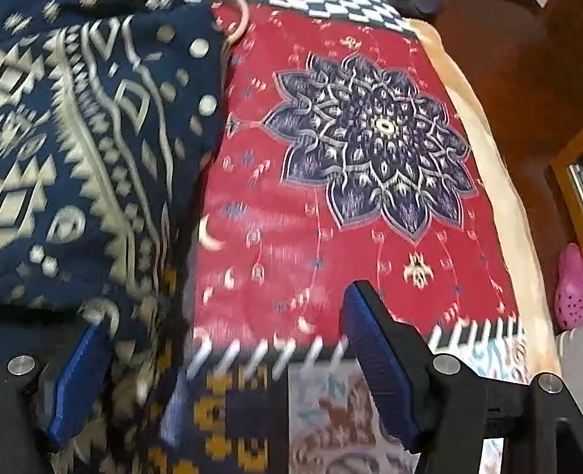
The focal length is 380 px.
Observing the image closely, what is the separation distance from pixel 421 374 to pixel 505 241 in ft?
0.437

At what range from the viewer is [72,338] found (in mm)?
80

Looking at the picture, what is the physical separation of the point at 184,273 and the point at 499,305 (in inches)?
5.46

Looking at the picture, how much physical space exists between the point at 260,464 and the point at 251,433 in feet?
0.040

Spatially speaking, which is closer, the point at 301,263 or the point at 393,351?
the point at 393,351

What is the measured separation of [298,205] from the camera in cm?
15.5

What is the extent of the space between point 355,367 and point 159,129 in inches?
4.45

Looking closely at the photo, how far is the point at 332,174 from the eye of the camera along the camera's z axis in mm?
163

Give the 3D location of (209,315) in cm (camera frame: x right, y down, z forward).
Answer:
(-2.9, 2.9, 13.4)

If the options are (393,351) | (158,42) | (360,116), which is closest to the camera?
(393,351)

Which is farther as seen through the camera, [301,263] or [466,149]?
[466,149]

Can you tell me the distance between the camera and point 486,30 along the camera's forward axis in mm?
1201

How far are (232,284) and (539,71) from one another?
1.601 metres

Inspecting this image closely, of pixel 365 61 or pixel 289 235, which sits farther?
pixel 365 61

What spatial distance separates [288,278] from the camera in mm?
143

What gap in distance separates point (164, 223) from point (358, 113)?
109 mm

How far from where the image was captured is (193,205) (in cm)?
15.1

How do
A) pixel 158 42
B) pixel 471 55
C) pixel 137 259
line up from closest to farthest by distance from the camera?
1. pixel 137 259
2. pixel 158 42
3. pixel 471 55

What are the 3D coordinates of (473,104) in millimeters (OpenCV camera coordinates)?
(130, -87, 237)

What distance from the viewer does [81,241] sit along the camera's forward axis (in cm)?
9.9

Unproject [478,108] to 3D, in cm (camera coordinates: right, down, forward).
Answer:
(13.5, -8.5, 23.9)

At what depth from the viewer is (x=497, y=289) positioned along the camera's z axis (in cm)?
16.1

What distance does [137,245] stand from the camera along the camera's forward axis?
11.1 centimetres
